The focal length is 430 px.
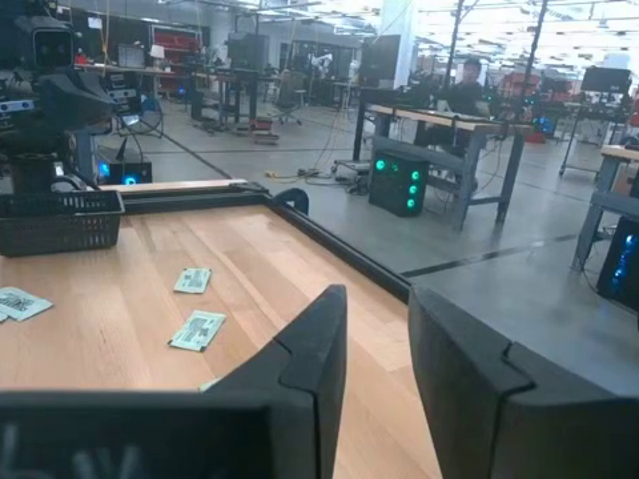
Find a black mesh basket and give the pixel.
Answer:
(51, 221)

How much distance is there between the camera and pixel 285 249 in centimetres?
63.8

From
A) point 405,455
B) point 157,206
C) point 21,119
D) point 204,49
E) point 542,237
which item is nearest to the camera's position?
point 405,455

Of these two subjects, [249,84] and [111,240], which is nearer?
[111,240]

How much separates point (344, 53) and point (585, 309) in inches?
137.18

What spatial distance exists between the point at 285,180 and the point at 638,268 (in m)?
2.65

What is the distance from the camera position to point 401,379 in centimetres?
38.4

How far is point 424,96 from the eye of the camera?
3.20 metres

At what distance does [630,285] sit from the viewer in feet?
8.17

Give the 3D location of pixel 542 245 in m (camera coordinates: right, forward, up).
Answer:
(1.676, 3.181, -0.044)

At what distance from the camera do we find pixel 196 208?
30.42 inches

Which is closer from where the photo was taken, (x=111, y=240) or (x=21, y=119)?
(x=21, y=119)

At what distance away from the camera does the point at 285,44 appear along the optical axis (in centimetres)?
456.2

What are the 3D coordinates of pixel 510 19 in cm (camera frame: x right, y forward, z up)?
(176.9, 389.2, 203.9)

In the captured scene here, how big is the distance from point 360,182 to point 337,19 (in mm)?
1832

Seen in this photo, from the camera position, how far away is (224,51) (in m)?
4.51

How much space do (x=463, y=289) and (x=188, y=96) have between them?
368.5cm

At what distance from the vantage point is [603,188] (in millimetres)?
2645
